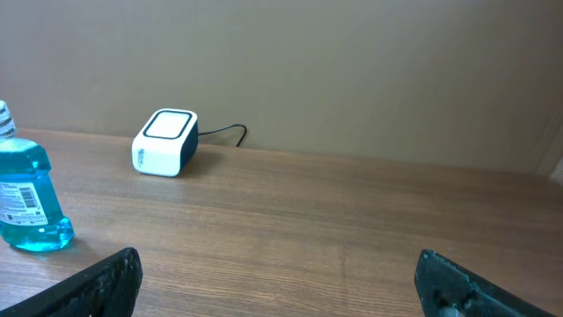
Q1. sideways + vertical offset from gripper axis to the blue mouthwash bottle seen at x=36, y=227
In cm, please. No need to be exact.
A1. 28 centimeters left; 13 centimeters down

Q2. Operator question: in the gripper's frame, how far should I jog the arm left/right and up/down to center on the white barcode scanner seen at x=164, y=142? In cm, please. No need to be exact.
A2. 20 centimeters left; 11 centimeters down

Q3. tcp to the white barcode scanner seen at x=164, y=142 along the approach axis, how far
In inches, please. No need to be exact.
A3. approximately 15 inches

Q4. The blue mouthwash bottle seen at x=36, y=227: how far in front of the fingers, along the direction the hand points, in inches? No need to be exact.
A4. approximately 7 inches

